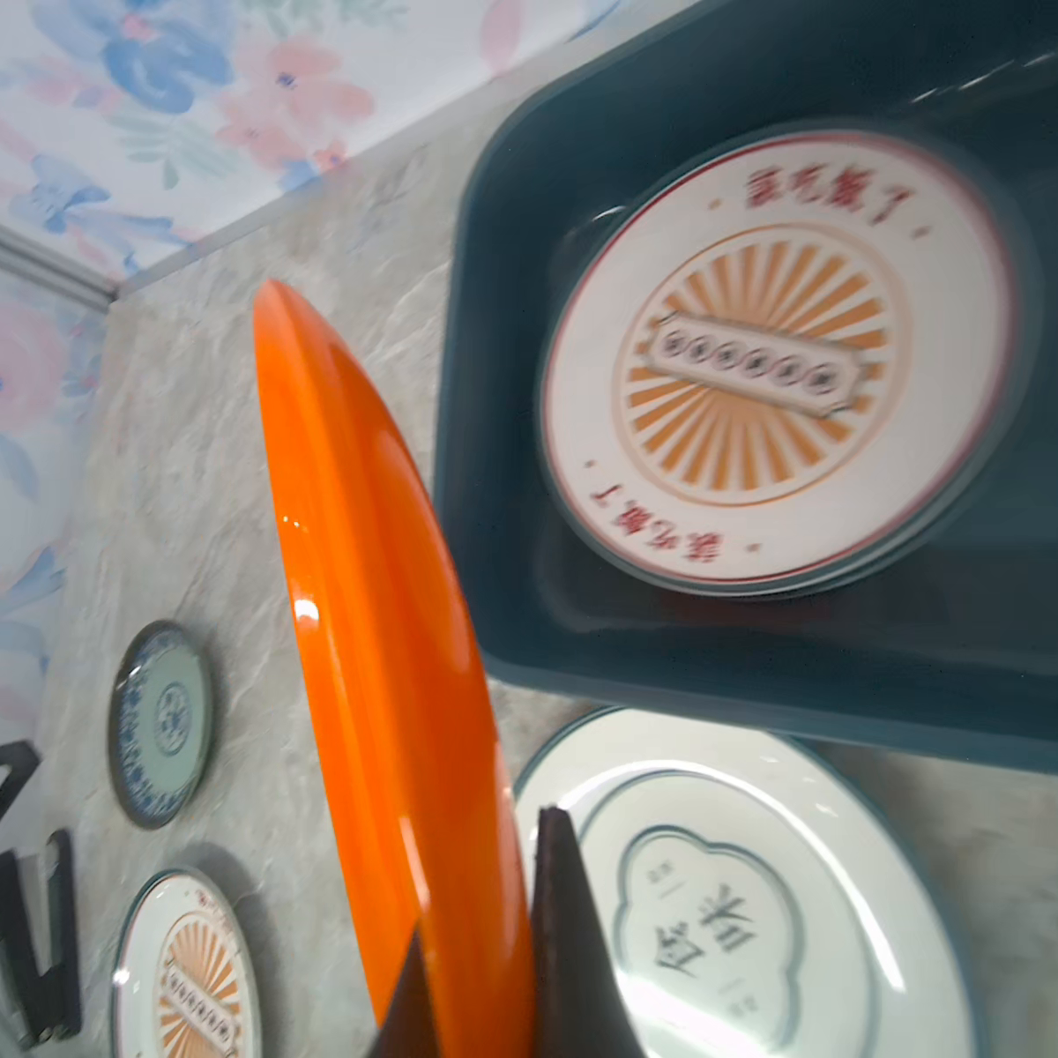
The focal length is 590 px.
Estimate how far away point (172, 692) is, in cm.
49.5
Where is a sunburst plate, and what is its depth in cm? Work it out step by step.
Pixel: (773, 356)
Edges: (781, 134), (781, 592)
Span in pixels = 592 − 134 = 458 px
Actual span ≈ 17.7 cm
Depth = focal length × actual span ÷ span in pixels = 590 × 17.7 ÷ 458 = 22.8 cm
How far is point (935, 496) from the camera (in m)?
0.194
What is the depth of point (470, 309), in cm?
28.6
